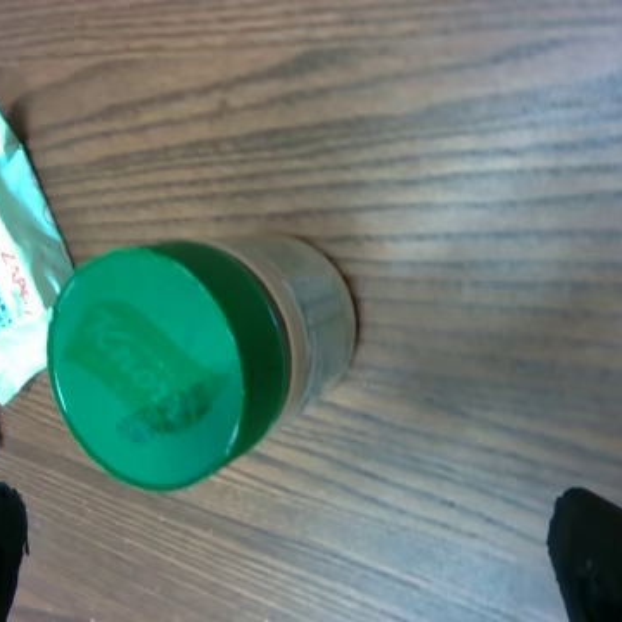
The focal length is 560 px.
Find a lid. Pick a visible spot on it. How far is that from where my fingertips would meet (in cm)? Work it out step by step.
Where the fingertips would meet: at (289, 514), depth ~ 9.5 cm
Lid: at (166, 356), depth ~ 14.0 cm
Forward = object depth - fingertip depth = 14.0 - 9.5 = 4.5 cm
Right of the fingertips ~ -3.1 cm
Down from the fingertips ~ -2.3 cm
Straight-line distance = sqrt(forward**2 + right**2 + down**2) = sqrt(4.5**2 + (-3.1)**2 + (-2.3)**2) = 5.9 cm
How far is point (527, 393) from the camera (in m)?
0.183
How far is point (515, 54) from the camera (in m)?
0.171
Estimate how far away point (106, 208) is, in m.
0.250
